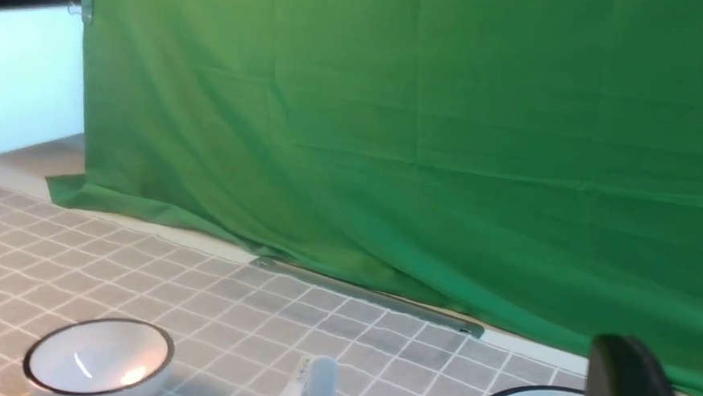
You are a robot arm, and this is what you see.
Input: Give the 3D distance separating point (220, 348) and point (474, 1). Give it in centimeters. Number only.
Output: 42.5
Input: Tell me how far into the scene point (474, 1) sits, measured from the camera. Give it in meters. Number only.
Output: 0.729
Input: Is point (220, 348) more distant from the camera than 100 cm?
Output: No
